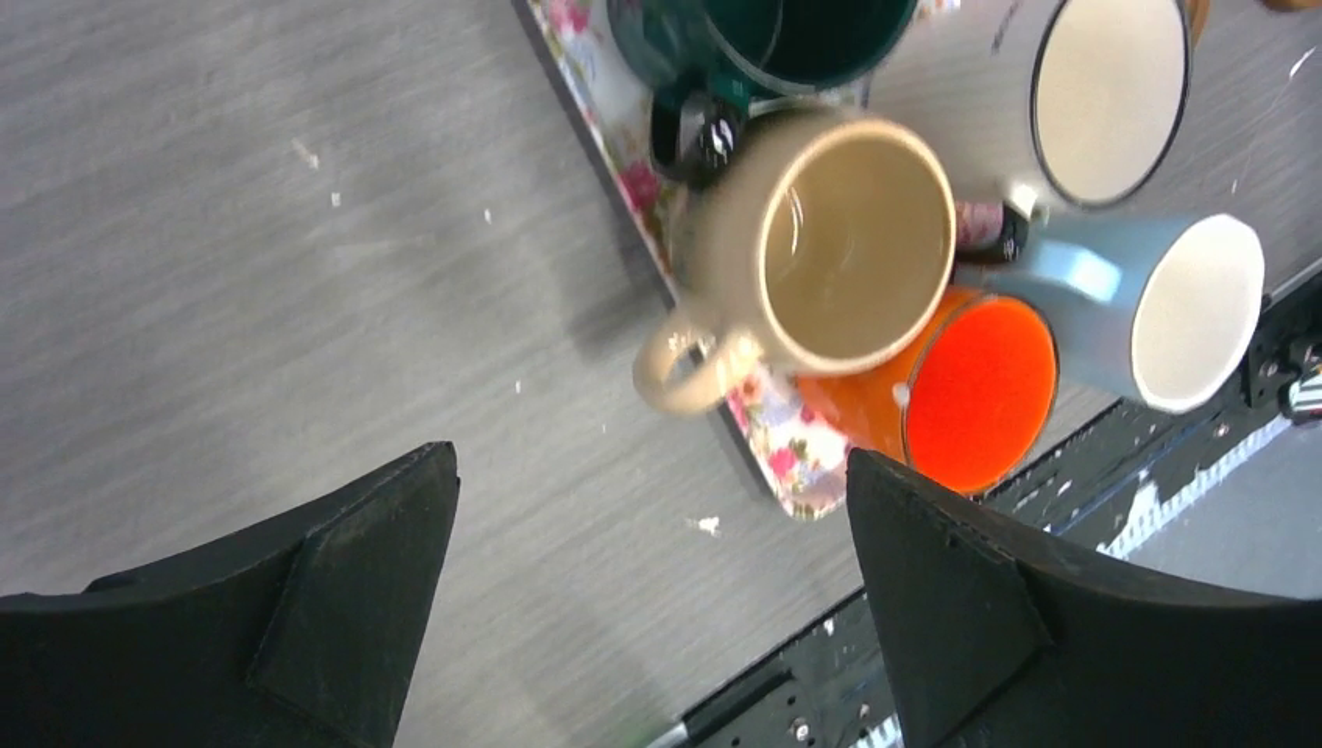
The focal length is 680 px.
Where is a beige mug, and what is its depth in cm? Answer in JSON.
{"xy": [814, 240], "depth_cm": 29.6}
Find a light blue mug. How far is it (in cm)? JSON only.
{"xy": [1140, 287], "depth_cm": 26.4}
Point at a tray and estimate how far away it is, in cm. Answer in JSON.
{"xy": [795, 444], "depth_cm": 35.7}
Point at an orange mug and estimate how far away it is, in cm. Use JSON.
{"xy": [948, 409], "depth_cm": 27.3}
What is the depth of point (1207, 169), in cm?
43.2
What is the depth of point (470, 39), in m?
0.25
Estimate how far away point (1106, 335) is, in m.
0.28
